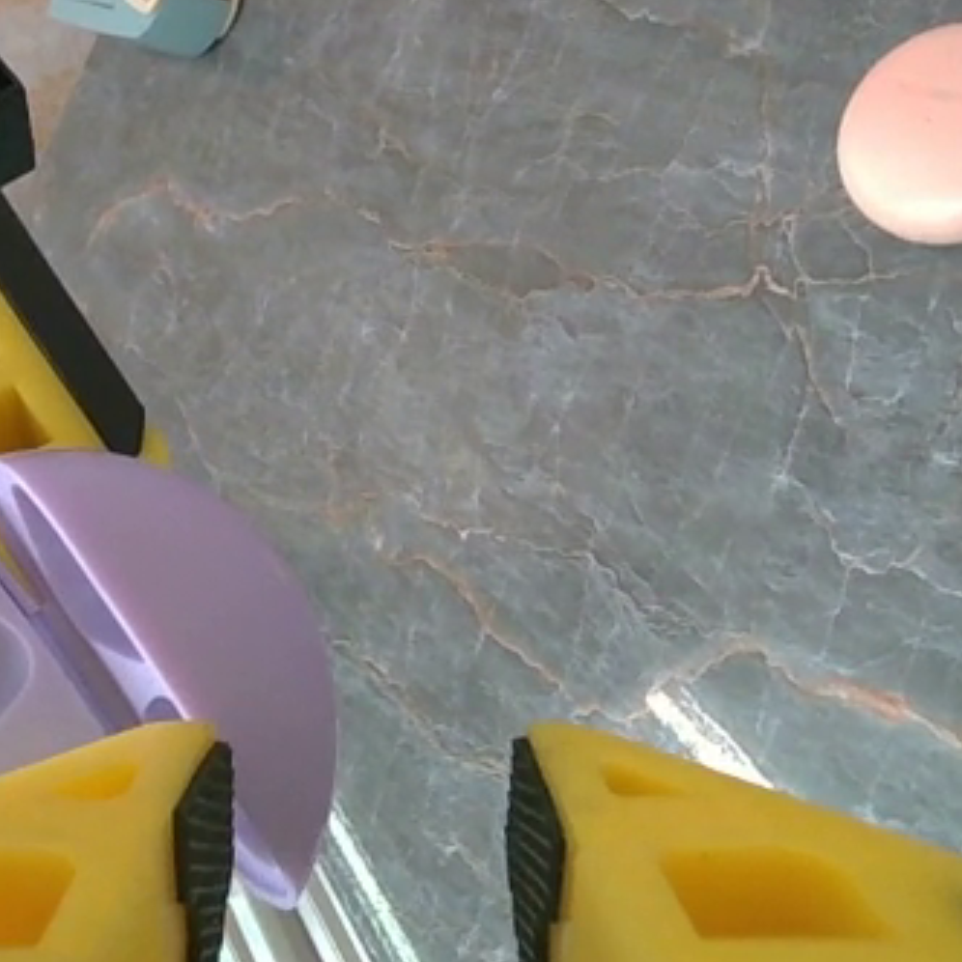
Moving sideways, through which edge could the case lid leave the frame after the shorter trip: left or right?
left

Suppose someone pokes the case lid so it slides left in the picture; does it go toward the centre or away from the centre of the frame?
away from the centre

